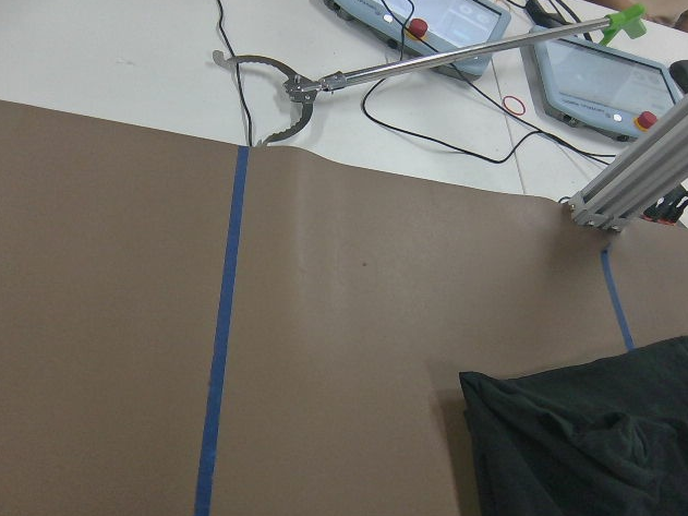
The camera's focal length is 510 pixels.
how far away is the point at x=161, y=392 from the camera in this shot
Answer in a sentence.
Its depth is about 363 mm.
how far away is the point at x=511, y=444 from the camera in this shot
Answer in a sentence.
Its depth is about 413 mm.
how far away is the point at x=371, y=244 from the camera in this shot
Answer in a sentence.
Its depth is about 481 mm.
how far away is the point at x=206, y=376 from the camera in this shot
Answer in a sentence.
Its depth is about 377 mm.
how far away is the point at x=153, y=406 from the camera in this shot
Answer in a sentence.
Its depth is about 357 mm.
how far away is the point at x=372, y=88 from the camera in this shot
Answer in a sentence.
Its depth is about 759 mm.
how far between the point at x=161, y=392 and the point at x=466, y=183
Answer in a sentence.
I get 507 mm.
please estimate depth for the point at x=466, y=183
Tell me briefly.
717 mm from the camera.
